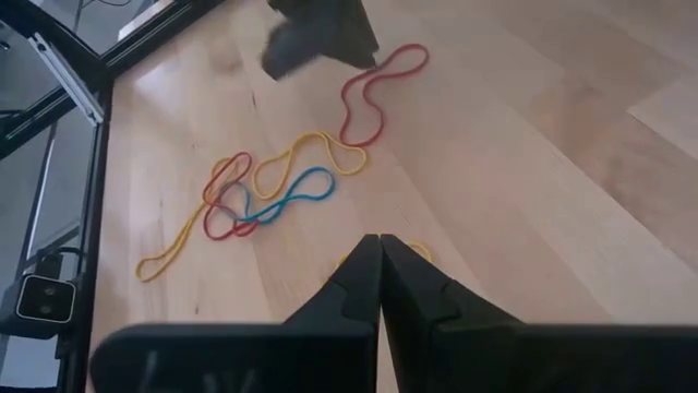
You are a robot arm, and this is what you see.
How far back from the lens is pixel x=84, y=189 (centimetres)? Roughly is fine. 46 cm.
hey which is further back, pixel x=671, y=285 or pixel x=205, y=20 Pixel x=205, y=20.
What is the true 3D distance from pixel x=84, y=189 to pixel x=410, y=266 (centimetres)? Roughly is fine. 52 cm.
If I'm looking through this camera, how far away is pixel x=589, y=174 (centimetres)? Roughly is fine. 22 cm.
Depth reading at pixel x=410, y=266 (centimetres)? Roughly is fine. 8 cm.
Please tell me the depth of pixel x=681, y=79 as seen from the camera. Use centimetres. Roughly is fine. 22 cm.
